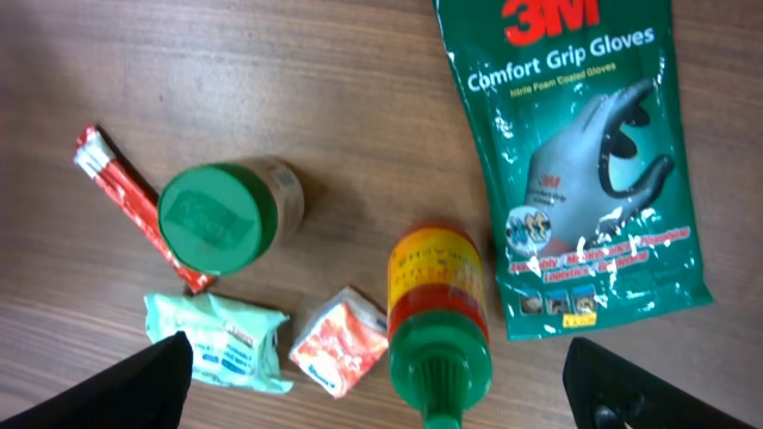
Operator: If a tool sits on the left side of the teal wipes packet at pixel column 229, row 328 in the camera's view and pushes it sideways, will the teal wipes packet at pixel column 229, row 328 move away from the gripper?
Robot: No
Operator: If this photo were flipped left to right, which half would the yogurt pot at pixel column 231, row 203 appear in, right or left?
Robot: Right
